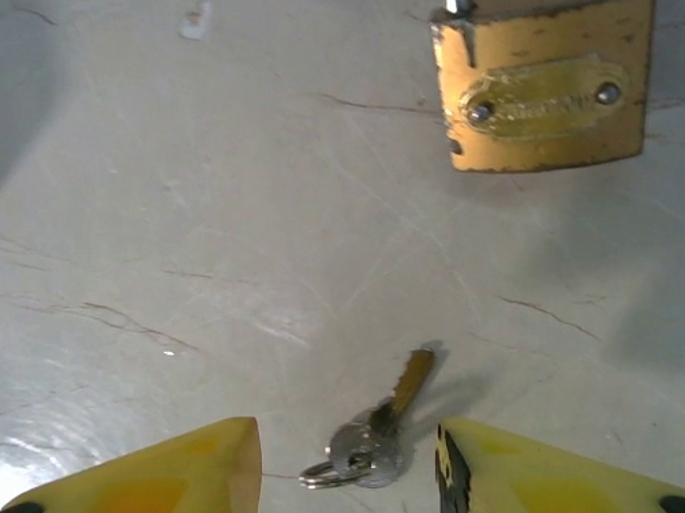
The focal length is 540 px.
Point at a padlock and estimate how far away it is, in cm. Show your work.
Pixel: (545, 78)
Edge pixels: (433, 42), (651, 42)
Apparent size = 651 - 433 = 218 px
Physical size ~ 3.0 cm
Distance from the camera = focal length * physical size / apparent size = 540 * 3.0 / 218 = 7.4 cm
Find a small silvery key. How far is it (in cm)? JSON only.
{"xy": [373, 433], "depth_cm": 11.2}
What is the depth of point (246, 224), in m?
0.115
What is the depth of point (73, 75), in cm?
12.2
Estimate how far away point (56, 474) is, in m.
0.142
